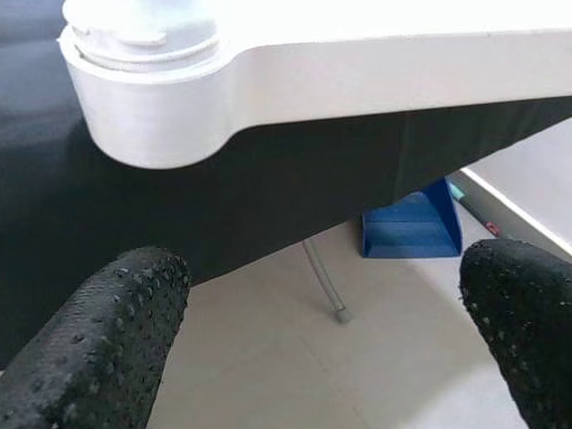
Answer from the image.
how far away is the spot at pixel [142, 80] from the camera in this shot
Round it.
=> About 16 cm.
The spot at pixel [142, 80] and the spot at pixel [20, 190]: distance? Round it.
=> Just about 8 cm.
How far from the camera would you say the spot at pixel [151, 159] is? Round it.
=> 19 cm or so.
